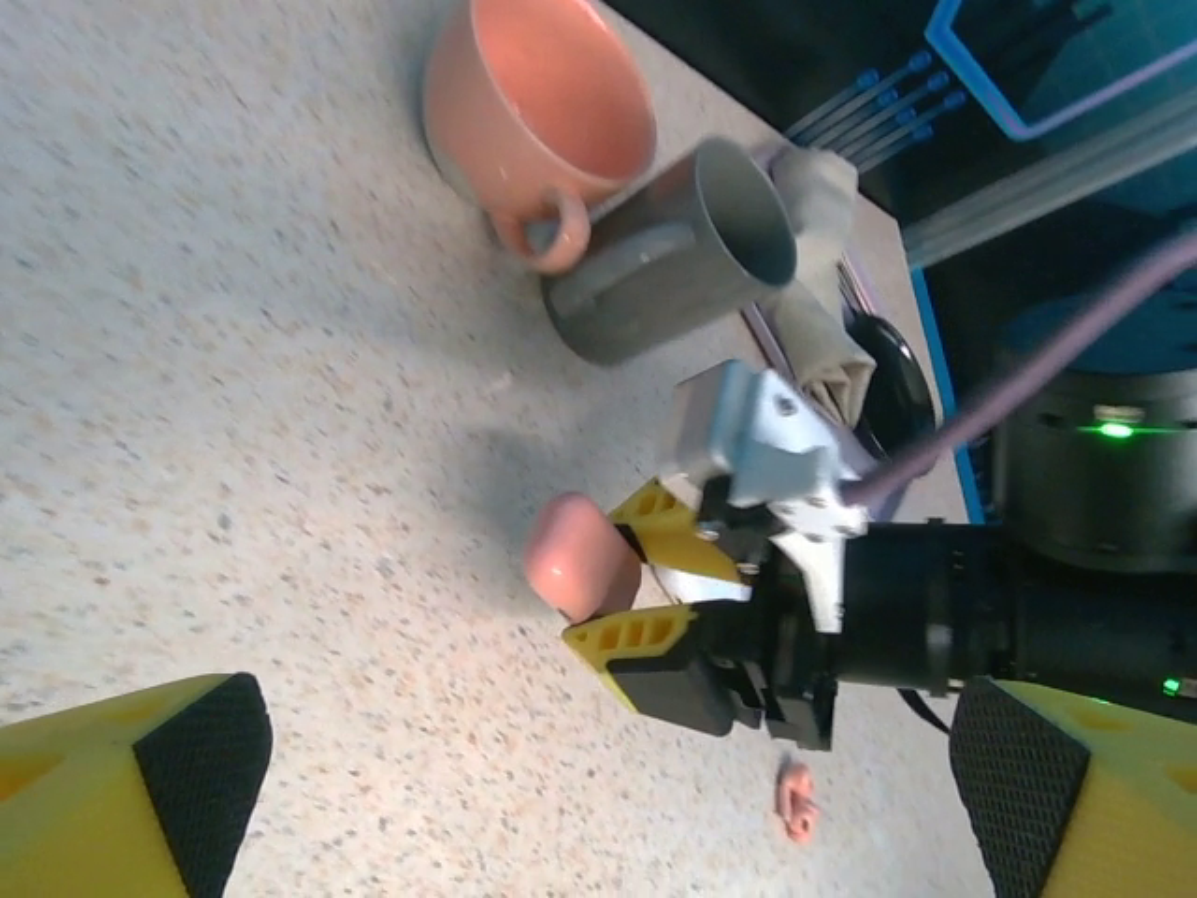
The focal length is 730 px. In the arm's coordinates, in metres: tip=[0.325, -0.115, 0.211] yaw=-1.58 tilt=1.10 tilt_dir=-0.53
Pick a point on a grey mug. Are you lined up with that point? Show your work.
Grey mug: pixel (685, 264)
Going straight down, the gripper lands at: (162, 739)
Error right in the picture ≈ 0.148 m
Error up in the picture ≈ 0.207 m
Picture right, in the arm's axes = (cos(yaw), sin(yaw)) = (cos(-1.58), sin(-1.58)) = (-0.009, -1.000)
Picture up, in the arm's axes = (-sin(yaw), cos(yaw)) = (1.000, -0.009)
Move = error right × picture right + error up × picture up = 0.148 × (-0.009, -1.000) + 0.207 × (1.000, -0.009) = (0.206, -0.150) m
Target = tip + move = (0.325, -0.115) + (0.206, -0.150) = (0.531, -0.265) m
Distance to move = √(0.206² + (-0.150)²) = 0.255 m
Lined up (within 0.02 m)? 0.255 ≥ 0.02, so no
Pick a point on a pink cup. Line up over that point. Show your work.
Pink cup: pixel (543, 94)
Going straight down, the gripper lands at: (162, 739)
Error right in the picture ≈ 0.102 m
Error up in the picture ≈ 0.325 m
Picture right, in the arm's axes = (cos(yaw), sin(yaw)) = (cos(-1.58), sin(-1.58)) = (-0.009, -1.000)
Picture up, in the arm's axes = (-sin(yaw), cos(yaw)) = (1.000, -0.009)
Move = error right × picture right + error up × picture up = 0.102 × (-0.009, -1.000) + 0.325 × (1.000, -0.009) = (0.324, -0.105) m
Target = tip + move = (0.325, -0.115) + (0.324, -0.105) = (0.649, -0.220) m
Distance to move = √(0.324² + (-0.105)²) = 0.341 m
Lined up to begin with (within 0.02 m)? 0.341 ≥ 0.02, so no
